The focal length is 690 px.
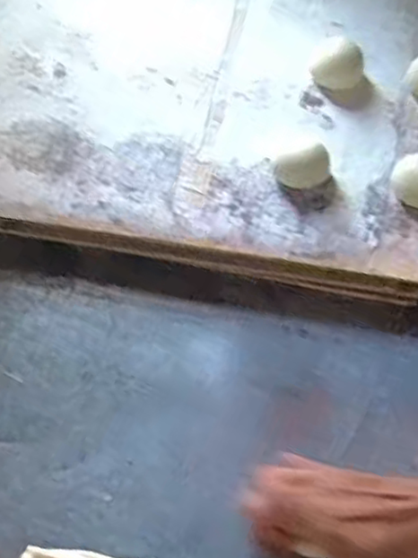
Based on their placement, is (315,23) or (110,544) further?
(315,23)

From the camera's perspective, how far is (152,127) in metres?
0.56

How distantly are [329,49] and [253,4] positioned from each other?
87 mm

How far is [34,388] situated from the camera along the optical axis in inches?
19.23

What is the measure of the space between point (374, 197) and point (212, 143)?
132 mm

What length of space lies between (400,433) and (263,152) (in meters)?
0.23

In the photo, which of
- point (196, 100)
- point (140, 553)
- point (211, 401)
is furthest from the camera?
point (196, 100)

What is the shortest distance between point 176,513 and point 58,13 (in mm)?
439

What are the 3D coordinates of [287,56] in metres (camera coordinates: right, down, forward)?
(0.065, -0.188, 0.591)

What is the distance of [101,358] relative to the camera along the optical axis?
0.50 m

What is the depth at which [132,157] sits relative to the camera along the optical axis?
0.54 metres

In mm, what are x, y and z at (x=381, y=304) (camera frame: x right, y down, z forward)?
(131, 20, 539)

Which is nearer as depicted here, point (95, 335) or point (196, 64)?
point (95, 335)

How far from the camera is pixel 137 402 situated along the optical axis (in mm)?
489

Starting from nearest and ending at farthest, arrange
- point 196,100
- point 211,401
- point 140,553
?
point 140,553 < point 211,401 < point 196,100

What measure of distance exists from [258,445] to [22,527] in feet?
0.56

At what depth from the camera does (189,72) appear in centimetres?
57.9

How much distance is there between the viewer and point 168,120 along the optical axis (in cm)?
55.9

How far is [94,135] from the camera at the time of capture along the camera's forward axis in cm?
55.1

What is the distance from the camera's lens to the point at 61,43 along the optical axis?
597 millimetres

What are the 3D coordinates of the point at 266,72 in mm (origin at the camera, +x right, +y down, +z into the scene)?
(47, -172, 584)

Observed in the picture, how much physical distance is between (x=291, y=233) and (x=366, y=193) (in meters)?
0.07

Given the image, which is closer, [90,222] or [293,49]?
[90,222]
